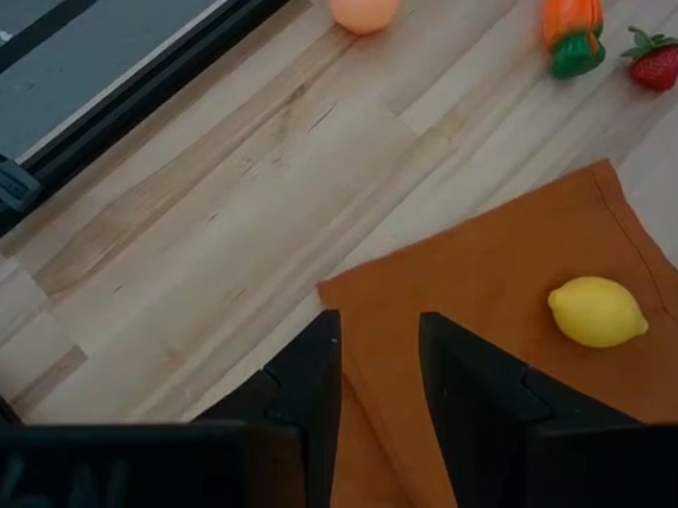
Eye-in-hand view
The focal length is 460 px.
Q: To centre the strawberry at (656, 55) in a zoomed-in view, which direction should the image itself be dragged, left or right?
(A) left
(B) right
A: (A)
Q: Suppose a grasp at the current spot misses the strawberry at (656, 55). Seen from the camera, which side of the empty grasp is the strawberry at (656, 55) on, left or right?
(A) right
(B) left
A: (A)
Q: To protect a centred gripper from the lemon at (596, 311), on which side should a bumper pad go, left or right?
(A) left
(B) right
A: (B)
